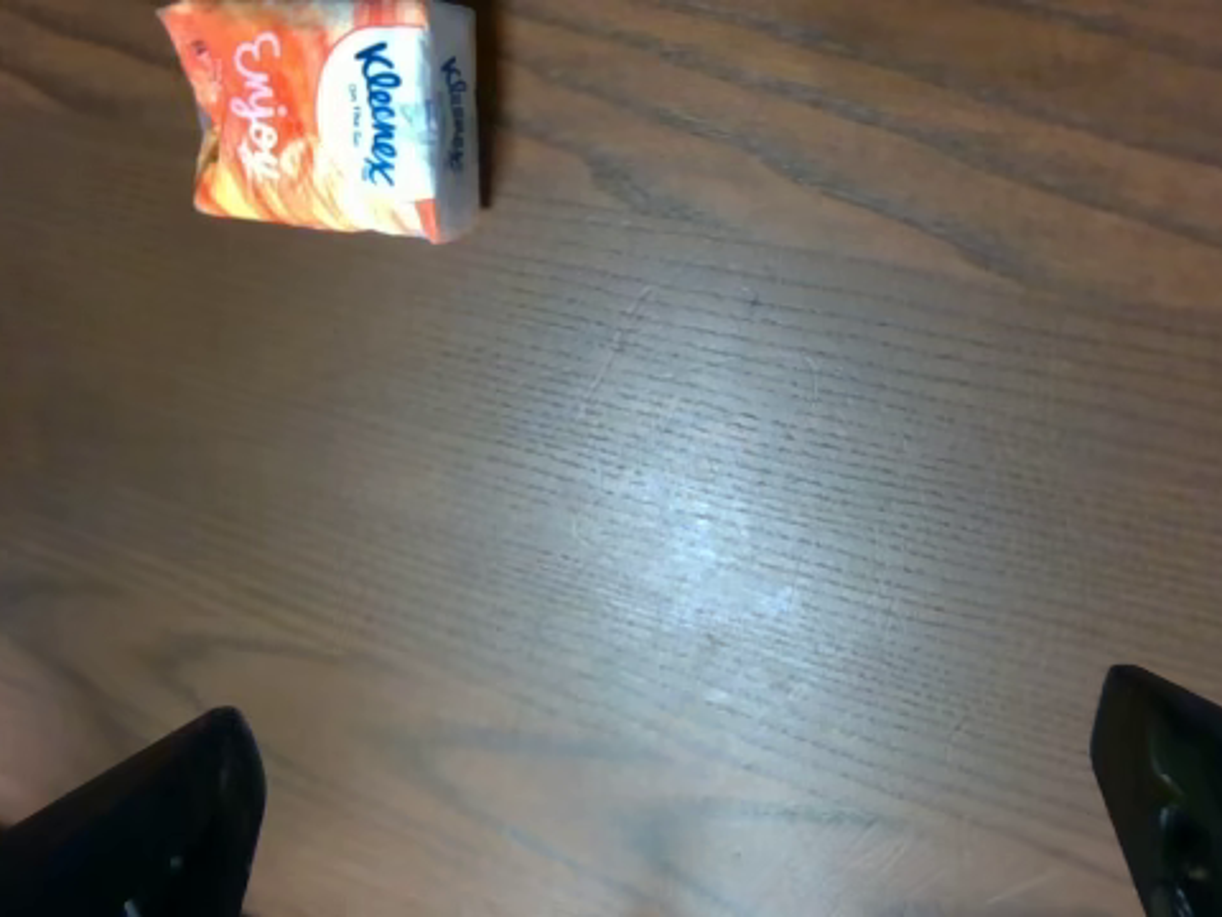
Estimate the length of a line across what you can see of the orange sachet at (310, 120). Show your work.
Actual size ≈ 6.8 cm
Opposite edges: (204, 120), (474, 120)
Size in pixels = 474 - 204 = 270 px
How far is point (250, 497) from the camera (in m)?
0.288
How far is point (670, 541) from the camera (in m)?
0.250
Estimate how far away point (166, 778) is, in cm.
7.8
